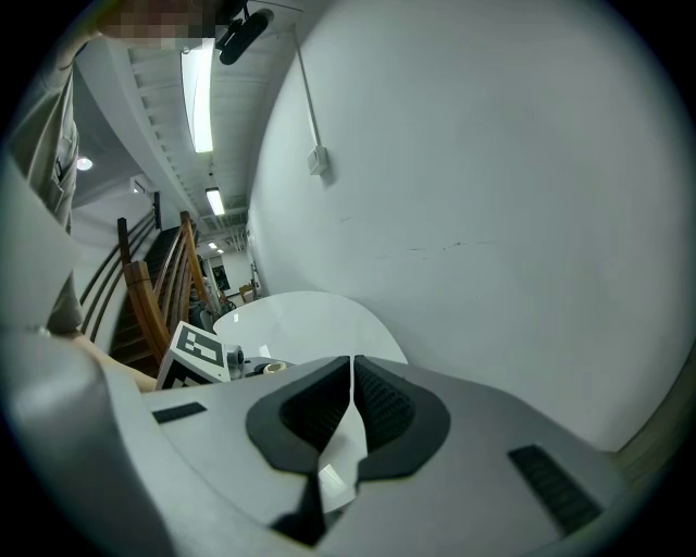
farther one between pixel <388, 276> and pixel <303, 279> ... pixel <303, 279>
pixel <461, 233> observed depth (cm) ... 29.0
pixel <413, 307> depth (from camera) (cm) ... 44.5
